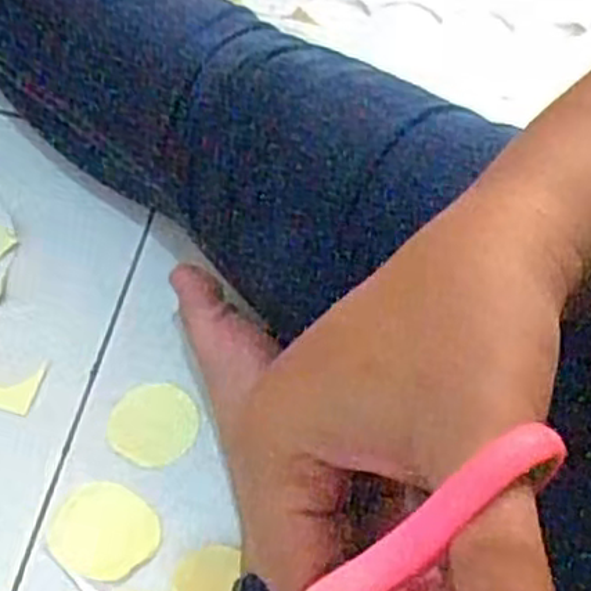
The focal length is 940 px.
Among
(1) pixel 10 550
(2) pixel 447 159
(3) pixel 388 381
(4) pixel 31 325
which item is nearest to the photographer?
(3) pixel 388 381

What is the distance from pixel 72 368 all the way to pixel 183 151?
0.14 m

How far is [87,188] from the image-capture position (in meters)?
0.60

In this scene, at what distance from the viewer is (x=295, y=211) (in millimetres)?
475

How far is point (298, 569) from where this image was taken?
0.686 feet

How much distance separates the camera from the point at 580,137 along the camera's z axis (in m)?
0.24

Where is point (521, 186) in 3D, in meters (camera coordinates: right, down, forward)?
(0.056, -0.027, 0.232)

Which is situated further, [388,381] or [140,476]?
[140,476]

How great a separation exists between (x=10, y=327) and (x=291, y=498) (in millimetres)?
374

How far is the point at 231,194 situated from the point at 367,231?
80 millimetres

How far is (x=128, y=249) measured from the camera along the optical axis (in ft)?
1.89

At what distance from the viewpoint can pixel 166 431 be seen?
51.7cm

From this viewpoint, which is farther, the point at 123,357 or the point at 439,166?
the point at 123,357

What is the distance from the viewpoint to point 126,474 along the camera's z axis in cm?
50.4

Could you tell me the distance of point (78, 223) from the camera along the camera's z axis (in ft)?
1.91

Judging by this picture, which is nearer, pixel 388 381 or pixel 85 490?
pixel 388 381

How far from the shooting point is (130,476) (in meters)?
0.50

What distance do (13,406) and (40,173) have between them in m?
0.16

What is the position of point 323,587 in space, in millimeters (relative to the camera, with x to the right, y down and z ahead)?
(5, 54, 170)

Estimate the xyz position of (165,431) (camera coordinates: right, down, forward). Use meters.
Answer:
(-0.071, 0.074, 0.517)

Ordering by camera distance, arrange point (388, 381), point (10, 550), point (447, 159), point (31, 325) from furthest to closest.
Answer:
1. point (31, 325)
2. point (10, 550)
3. point (447, 159)
4. point (388, 381)

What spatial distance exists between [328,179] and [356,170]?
1.6 centimetres

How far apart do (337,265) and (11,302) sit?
0.20 metres
